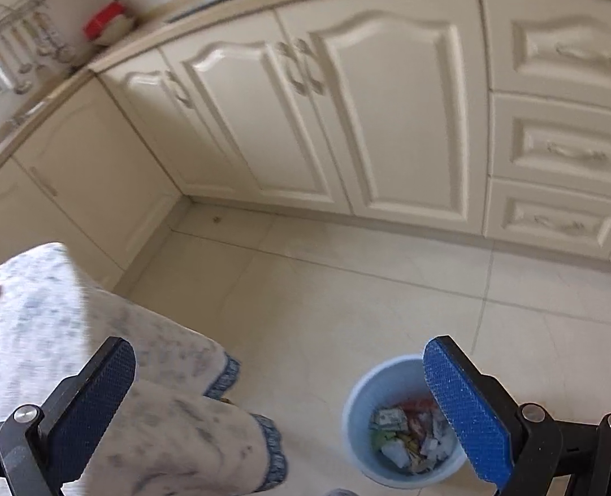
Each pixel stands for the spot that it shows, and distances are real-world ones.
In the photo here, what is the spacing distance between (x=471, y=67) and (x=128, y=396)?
0.710m

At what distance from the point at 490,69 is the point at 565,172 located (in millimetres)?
294

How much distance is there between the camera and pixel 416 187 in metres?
0.873

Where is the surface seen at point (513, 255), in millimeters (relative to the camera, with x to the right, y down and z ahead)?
(620, 25, 906)

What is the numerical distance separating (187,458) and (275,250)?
0.963 m

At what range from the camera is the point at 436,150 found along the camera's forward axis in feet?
2.434

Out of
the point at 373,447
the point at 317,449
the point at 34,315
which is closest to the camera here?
the point at 34,315

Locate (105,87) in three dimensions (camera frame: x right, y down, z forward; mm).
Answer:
(-717, -587, 1020)

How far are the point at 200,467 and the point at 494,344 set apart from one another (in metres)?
0.787

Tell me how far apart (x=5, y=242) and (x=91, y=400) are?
1167 millimetres

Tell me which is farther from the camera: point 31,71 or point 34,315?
point 31,71

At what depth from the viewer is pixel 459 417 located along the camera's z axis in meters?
0.084

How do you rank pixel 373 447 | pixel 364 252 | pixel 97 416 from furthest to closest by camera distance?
pixel 364 252 → pixel 373 447 → pixel 97 416

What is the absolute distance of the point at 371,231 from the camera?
112.2cm

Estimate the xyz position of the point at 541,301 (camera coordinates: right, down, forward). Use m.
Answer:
(0.656, 0.152, 0.796)

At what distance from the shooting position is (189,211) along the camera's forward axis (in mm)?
1487

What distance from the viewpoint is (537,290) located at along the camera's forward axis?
0.820m

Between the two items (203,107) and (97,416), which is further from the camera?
(203,107)

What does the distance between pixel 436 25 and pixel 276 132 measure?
53.4cm

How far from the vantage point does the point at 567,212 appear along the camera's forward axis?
67.3 cm

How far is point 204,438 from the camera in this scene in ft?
0.921

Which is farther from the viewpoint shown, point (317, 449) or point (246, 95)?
point (246, 95)

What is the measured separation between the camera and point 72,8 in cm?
115.4
